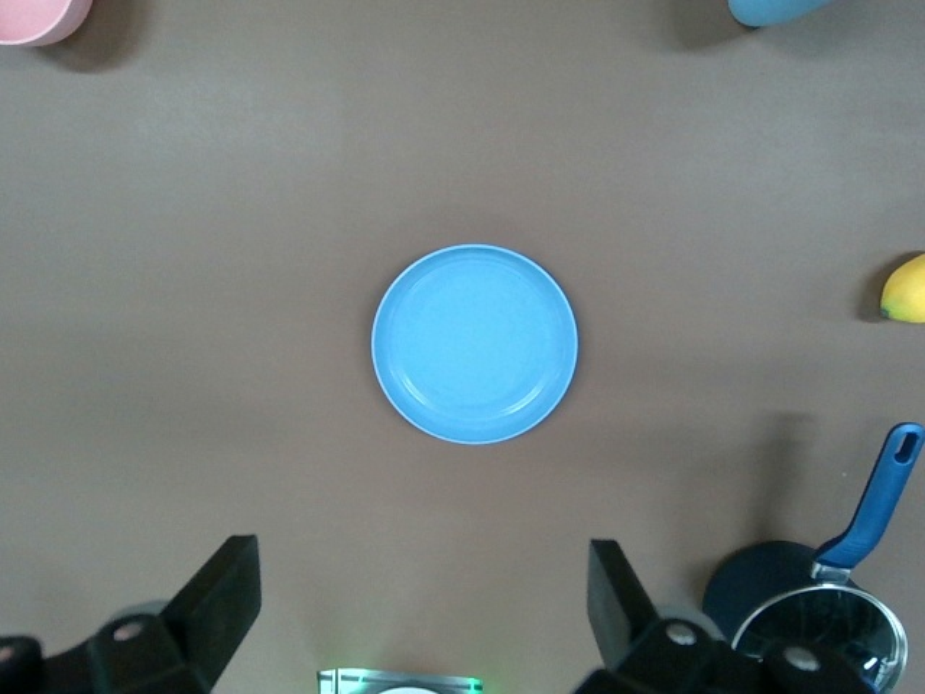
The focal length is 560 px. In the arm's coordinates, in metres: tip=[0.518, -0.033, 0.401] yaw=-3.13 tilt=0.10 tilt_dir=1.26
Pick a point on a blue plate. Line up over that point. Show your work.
Blue plate: at (476, 346)
Where the gripper would land: (464, 323)
Gap right in the image: about 0.012 m
Gap up in the image: about -0.023 m
Image right, in the arm's axes = (cos(yaw), sin(yaw)) = (cos(-3.13), sin(-3.13)) = (-1.000, -0.012)
Image up, in the arm's axes = (-sin(yaw), cos(yaw)) = (0.012, -1.000)
Move = gap right * image right + gap up * image up = 0.012 * (-1.000, -0.012) + (-0.023) * (0.012, -1.000) = (-0.012, 0.023) m
Goal = tip + move = (0.518, -0.033) + (-0.012, 0.023) = (0.506, -0.010) m
Length of the move = sqrt((-0.012)^2 + 0.023^2) = 0.026 m
Lined up already (within 0.02 m)? 0.026 >= 0.02, so no
